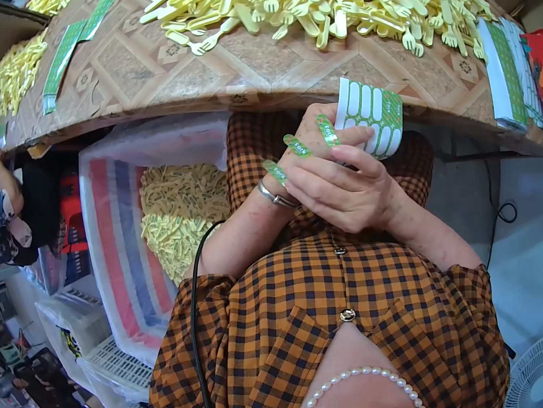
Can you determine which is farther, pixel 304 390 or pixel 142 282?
pixel 142 282

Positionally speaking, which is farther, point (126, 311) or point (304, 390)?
point (126, 311)

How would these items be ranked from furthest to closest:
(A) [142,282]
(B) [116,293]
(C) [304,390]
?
(A) [142,282]
(B) [116,293]
(C) [304,390]

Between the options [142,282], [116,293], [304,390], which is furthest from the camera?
[142,282]

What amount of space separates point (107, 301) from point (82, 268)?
842 mm

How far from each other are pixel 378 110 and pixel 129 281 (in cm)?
104.9

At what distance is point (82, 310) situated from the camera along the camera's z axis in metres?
1.028

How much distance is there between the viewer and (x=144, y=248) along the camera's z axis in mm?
1009

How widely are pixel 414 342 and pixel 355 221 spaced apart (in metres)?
0.131

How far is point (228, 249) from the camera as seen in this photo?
0.293m

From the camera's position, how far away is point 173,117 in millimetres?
632

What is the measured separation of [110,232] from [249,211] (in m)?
0.811

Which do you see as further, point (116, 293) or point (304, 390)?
point (116, 293)

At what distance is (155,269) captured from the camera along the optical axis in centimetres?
104.7

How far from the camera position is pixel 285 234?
40.0 centimetres

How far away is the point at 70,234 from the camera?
113.8cm

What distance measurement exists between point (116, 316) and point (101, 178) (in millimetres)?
559

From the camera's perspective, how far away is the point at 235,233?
0.962 feet

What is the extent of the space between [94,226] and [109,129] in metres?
0.691

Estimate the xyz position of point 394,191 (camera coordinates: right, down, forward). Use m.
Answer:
(0.142, -0.015, 0.248)

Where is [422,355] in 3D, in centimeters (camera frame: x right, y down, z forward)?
(13.5, 13.2, 14.5)

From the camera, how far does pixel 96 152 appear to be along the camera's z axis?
2.169 ft

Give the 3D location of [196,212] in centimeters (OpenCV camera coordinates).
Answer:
(-33.2, 3.7, 101.3)
